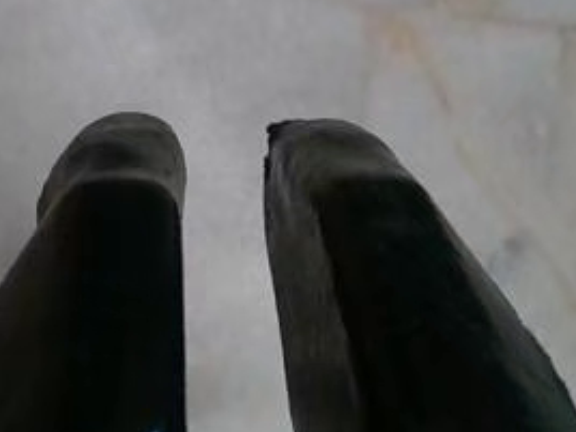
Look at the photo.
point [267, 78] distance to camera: 25.7 inches
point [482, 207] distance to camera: 27.4 inches
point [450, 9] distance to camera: 26.4 inches
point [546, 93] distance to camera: 27.3 inches
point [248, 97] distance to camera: 25.7 inches
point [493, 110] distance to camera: 27.0 inches
